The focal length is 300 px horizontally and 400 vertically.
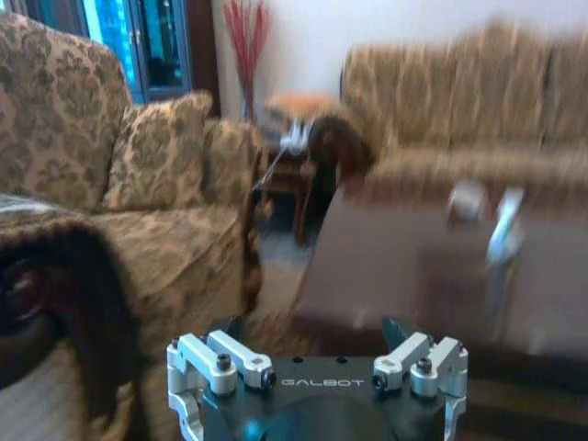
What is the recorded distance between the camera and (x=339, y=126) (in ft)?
5.36

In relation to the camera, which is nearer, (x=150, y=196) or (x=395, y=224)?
(x=395, y=224)

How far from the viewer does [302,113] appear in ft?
6.57

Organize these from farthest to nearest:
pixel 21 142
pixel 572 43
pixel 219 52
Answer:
pixel 219 52 > pixel 572 43 > pixel 21 142

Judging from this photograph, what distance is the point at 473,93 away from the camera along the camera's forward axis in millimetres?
1939

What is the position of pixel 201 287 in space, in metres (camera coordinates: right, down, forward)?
(-0.286, 0.142, 0.893)

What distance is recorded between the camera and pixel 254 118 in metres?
2.47

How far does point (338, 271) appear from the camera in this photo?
0.59m

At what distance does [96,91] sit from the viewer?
127.2cm

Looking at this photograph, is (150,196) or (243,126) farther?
(243,126)

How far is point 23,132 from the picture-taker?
1.01m

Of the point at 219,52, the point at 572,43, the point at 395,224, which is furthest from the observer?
the point at 219,52

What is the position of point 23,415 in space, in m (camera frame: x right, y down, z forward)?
(-0.534, 0.281, 0.581)

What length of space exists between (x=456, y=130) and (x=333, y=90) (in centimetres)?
96.2

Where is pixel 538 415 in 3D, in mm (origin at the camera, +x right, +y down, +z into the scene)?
(376, 224, 459)

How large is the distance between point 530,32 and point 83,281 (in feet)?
8.92

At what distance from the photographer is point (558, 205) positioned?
84.6 cm

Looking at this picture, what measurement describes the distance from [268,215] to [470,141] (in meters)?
1.42

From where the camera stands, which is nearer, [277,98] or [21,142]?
[21,142]

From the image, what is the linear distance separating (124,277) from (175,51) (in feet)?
6.89

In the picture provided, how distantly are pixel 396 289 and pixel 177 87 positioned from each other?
2344 millimetres

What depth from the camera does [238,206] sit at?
1235 millimetres

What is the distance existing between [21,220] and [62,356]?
20.9cm
